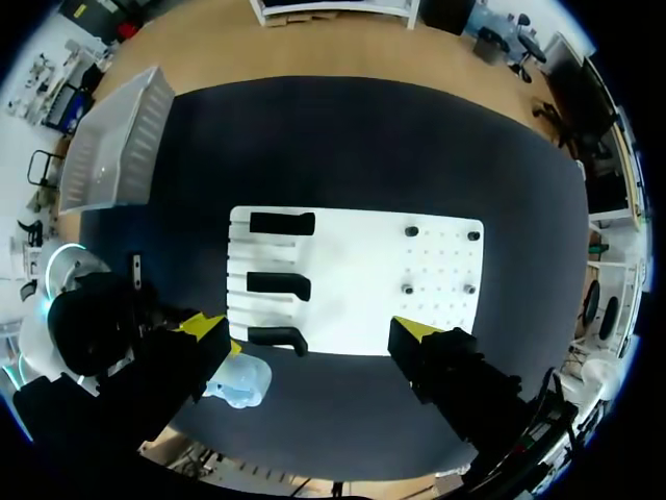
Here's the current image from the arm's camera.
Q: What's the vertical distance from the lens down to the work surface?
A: 234 millimetres
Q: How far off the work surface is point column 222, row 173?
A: 0 millimetres
